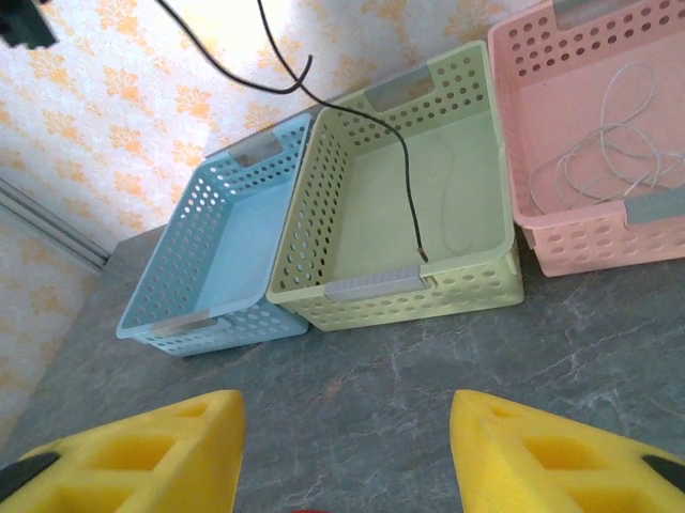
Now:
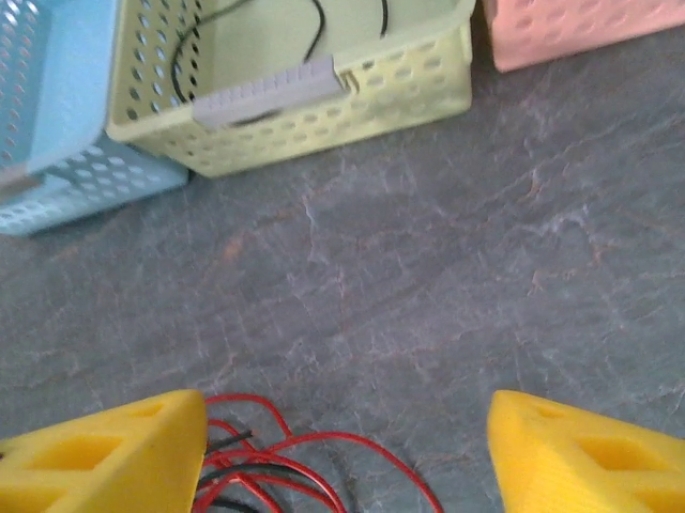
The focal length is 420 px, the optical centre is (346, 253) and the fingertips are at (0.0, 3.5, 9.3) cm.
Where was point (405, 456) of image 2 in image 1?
out of view
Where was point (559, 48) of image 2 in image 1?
[590, 265]
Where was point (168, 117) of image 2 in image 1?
[308, 291]
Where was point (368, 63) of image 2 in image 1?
[443, 272]
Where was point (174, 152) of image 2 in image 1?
[304, 312]
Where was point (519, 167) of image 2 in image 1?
[561, 351]
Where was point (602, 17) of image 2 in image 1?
[617, 249]
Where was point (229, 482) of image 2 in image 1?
out of view
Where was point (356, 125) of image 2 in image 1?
[436, 307]
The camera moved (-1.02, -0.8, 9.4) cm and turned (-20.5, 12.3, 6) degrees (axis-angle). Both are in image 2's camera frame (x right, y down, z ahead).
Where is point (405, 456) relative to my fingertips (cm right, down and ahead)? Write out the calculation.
Match in image 1: out of view, so can't triangulate
Depth by eye ≈ 21.6 cm
Right of the camera ≈ 3.0 cm
Down from the camera ≈ 10.6 cm
From the fingertips = (right, down, depth) - fingertips = (3.0, 10.6, 21.6) - (0.0, 3.5, 9.3) = (3.0, 7.1, 12.3) cm
If I closed now, would that point be between the fingertips? no
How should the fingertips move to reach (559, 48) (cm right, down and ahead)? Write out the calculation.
Match in image 1: (590, 265)
Lens distortion: small
With the camera's turn undone = (590, 265) rotated by (20.5, -12.3, -6) degrees = (484, 95)
Shift in x = 484 - 559 = -75 px
Pixels from centre = 484 - 346 = 138 px
Depth = (focal length * move right - pixels from centre * move ahead) / shift = (420 * (-1.02) - 138 * 9.4) / (-75) = (-428.4 - 1297.2) / (-75) = -1725.6 / (-75) = 23.0 cm
Right of the camera ≈ 11.7 cm
Down from the camera ≈ -11.4 cm
From the fingertips = (right, down, depth) - fingertips = (11.7, -11.4, 23.0) - (0.0, 3.5, 9.3) = (11.7, -14.9, 13.7) cm
If I closed now, would that point be between the fingertips? no
